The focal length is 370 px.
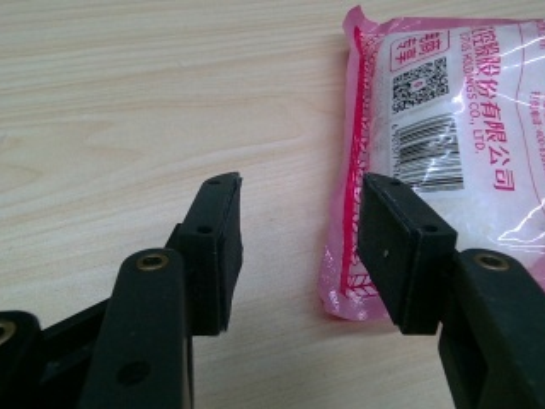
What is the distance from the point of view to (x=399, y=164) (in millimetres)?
132

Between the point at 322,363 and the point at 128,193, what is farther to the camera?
the point at 128,193

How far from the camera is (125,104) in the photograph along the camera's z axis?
0.587ft

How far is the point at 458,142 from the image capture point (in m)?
0.12

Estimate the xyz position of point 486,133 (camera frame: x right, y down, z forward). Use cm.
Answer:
(7.2, -2.4, 12.4)

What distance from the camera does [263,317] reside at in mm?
129

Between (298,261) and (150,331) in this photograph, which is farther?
(298,261)

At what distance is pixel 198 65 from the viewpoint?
19.5cm

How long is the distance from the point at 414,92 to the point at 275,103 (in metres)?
0.07

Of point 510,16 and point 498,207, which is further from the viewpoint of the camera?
point 510,16

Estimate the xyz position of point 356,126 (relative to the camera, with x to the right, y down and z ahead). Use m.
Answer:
(0.036, -0.034, 0.160)

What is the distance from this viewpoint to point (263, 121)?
17.6 centimetres

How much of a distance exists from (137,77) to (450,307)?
178mm

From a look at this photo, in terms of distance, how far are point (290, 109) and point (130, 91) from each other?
0.08 metres

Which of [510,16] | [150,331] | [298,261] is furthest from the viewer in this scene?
[510,16]

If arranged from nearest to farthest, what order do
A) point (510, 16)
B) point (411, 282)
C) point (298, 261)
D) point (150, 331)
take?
point (150, 331), point (411, 282), point (298, 261), point (510, 16)

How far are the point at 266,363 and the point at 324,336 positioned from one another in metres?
0.02

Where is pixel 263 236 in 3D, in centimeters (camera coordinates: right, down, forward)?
(-0.4, 1.2, 14.5)

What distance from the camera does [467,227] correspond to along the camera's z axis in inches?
4.54

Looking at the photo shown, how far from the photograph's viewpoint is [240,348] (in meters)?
0.12

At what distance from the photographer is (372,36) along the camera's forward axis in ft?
0.62

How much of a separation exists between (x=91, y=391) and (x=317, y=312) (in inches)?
3.70

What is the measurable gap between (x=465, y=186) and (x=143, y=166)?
4.96 inches
